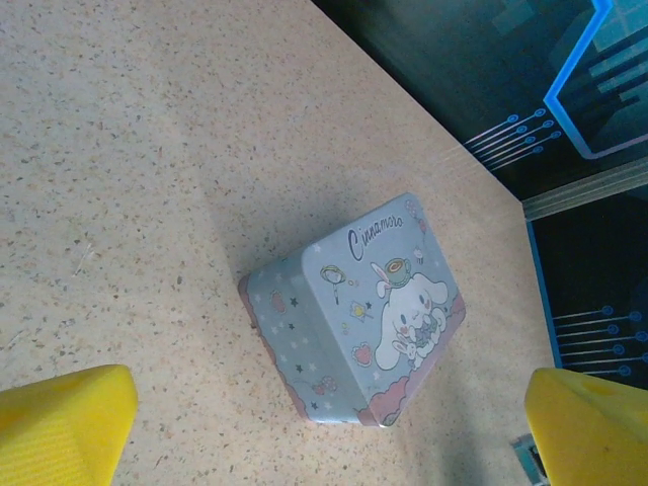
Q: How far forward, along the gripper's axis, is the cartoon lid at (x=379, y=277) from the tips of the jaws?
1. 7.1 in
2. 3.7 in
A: 1.
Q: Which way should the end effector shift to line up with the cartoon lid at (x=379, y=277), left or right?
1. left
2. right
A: 2.
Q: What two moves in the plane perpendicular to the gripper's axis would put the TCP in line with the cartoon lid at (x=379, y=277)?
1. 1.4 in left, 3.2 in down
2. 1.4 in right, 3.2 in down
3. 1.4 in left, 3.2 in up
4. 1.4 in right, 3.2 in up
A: 2.
